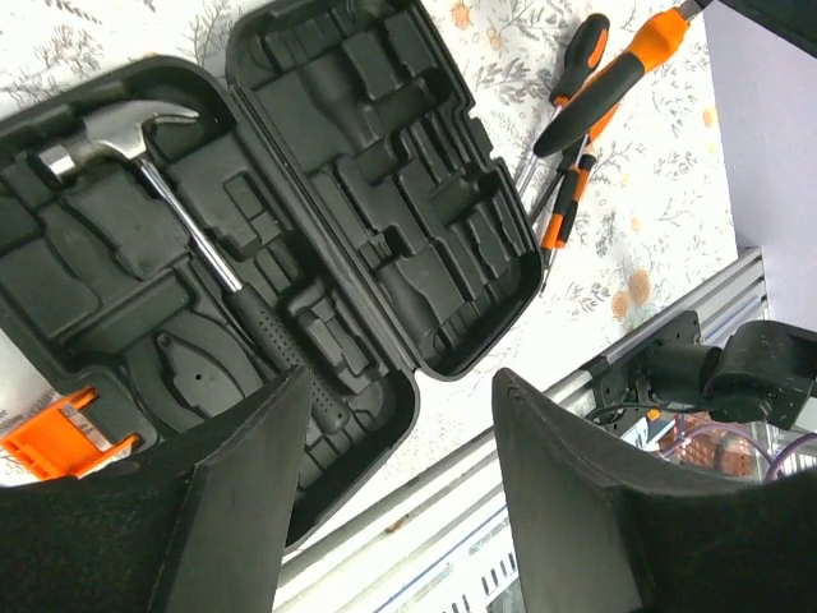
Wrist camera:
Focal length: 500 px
Operator: Within 29mm, is the end effector aimed at the tool case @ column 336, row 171? Write 1 for yes and 0 for no.
Robot: 0
Operator: What's the sideways correction so the jaws line up with the orange latch @ column 58, row 443? Reply in plain English.
Robot: 167mm to the left to line up with the orange latch @ column 58, row 443.
Operator: Along the gripper's axis, how far is the orange latch @ column 58, row 443 ahead of the jaws? Tell me briefly.
Robot: It's 22mm.
Operator: In gripper-forward terms, how far away is the tool case from the tips? Tell me briefly.
Robot: Roughly 177mm.
Operator: how far in front of the tool tip is the orange-and-black-handled pliers @ column 659, row 37, along the approach
Tell me briefly.
Robot: That'd be 173mm.
